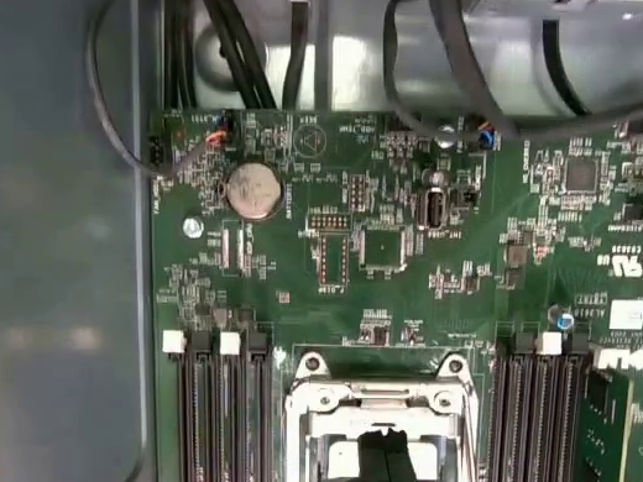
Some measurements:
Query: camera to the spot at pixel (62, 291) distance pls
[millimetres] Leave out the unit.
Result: 131
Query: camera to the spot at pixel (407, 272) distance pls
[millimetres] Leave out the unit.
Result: 187
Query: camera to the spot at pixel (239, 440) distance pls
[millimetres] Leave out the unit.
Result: 191
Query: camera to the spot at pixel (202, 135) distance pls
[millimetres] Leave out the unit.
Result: 185
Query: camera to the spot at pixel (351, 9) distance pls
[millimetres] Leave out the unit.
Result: 194
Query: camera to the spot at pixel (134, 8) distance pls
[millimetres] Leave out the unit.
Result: 170
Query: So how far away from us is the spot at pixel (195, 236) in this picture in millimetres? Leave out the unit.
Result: 187
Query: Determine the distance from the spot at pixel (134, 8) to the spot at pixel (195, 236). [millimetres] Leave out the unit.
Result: 82
